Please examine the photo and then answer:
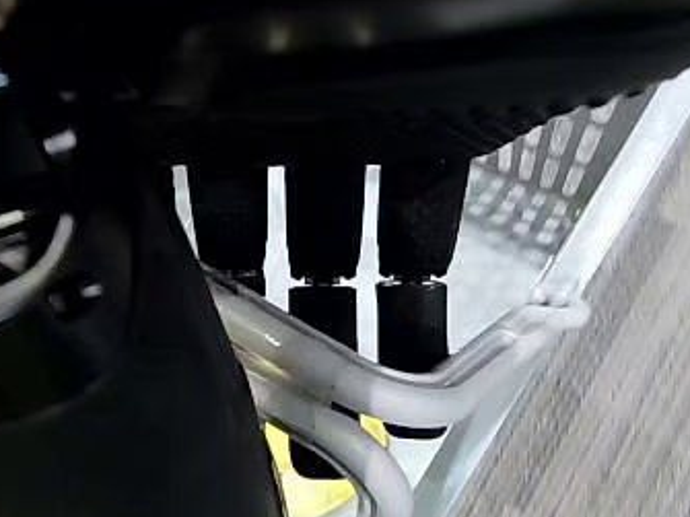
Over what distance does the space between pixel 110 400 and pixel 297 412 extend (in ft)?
0.152

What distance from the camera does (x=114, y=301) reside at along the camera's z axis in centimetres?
5.8

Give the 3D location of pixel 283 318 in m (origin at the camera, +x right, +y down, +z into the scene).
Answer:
(-0.010, 0.010, 0.103)

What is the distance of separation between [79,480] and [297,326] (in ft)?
0.153

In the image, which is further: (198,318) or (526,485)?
(526,485)

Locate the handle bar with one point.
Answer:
[447,373]

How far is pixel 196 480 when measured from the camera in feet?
0.237

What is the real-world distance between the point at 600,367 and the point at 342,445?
581 millimetres

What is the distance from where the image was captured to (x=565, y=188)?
0.360 meters

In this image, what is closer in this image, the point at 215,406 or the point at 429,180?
the point at 215,406

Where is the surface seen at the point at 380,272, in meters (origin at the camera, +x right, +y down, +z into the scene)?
(0.007, 0.003, 0.131)

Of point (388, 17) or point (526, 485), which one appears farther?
point (526, 485)

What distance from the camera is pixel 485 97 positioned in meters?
0.066

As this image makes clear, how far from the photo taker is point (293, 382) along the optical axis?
100mm

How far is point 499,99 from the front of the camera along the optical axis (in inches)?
2.63

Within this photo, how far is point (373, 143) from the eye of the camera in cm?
7.6

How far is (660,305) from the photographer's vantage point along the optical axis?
0.649 meters

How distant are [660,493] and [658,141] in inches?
17.50
